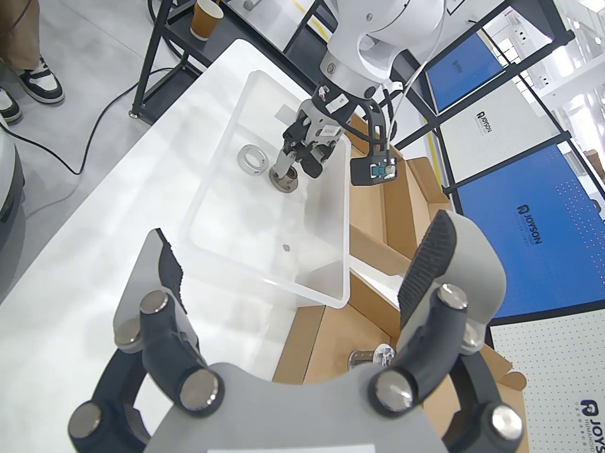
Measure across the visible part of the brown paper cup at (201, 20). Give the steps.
Real span: about 11.5 cm
Edge pixels: (192, 34), (214, 2)
Span in pixels = sqrt((214 - 192)^2 + (34 - 2)^2) = 39 px
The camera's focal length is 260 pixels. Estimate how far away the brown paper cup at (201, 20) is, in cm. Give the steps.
Depth = focal length * real span / span in pixels = 260 * 11.5 / 39 = 76.7 cm
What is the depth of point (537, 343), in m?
1.441
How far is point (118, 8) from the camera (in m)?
1.223
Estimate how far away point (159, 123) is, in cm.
33.1
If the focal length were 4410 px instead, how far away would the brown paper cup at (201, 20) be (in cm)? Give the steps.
Depth = focal length * real span / span in pixels = 4410 * 11.5 / 39 = 1300.4 cm
